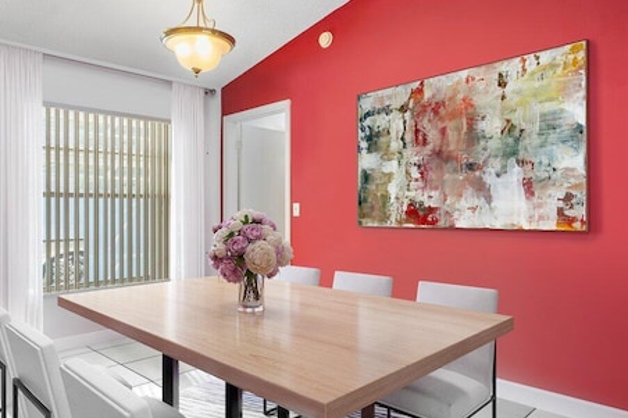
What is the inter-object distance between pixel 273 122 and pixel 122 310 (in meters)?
4.42

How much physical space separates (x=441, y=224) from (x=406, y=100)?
1.01 metres

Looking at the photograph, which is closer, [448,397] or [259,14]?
[448,397]

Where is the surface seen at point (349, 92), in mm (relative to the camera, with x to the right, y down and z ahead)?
(293, -1008, 4151)

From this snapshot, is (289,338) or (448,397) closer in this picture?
(289,338)

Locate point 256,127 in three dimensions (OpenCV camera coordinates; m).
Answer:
(-0.75, -1.04, 5.93)

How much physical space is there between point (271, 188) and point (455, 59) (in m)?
3.07

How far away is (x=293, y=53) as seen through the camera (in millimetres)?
4572

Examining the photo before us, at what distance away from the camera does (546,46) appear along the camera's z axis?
3.17 metres

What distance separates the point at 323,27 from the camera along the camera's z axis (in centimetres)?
436

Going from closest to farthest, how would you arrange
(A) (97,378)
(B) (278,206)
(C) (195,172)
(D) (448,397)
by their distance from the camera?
1. (A) (97,378)
2. (D) (448,397)
3. (C) (195,172)
4. (B) (278,206)

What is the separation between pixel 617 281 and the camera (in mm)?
2890

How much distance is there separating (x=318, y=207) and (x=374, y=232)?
658 mm

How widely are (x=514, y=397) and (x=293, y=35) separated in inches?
141

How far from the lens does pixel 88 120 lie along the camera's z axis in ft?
14.2

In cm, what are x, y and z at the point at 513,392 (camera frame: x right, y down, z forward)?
(136, 126, 325)

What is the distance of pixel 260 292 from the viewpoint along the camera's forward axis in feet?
6.79

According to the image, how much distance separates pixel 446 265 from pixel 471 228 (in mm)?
344

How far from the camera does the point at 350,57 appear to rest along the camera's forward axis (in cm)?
416

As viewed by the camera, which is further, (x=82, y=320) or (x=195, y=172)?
(x=195, y=172)

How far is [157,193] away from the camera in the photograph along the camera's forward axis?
191 inches

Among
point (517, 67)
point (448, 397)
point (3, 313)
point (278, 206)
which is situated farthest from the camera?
point (278, 206)

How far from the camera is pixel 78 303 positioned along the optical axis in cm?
214
